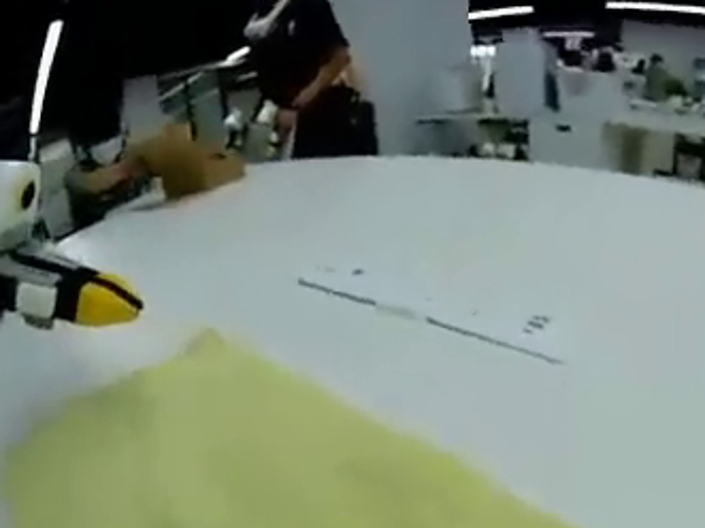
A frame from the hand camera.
[request] Give the depth of point (563, 152) relative to the camera.
A) 78 cm
B) 124 cm
C) 198 cm
D) 49 cm
[reply] C
[request] Can you tell how far point (361, 184) is from the camera?
A) 16 cm
B) 29 cm
C) 50 cm
D) 87 cm
[reply] D
[request] Please report the distance between the lens and point (503, 20).
A) 455 cm
B) 291 cm
C) 186 cm
D) 119 cm
[reply] A
[request] Depth-wise, point (171, 377) or point (69, 373): which comes first?
A) point (171, 377)
B) point (69, 373)
[reply] A
[request] What distance separates point (503, 20) from point (414, 248)?
A) 50 cm
B) 110 cm
C) 239 cm
D) 522 cm
[reply] D
[request] Need to know if point (414, 248) is further from the camera than point (122, 526).
A) Yes
B) No
[reply] A
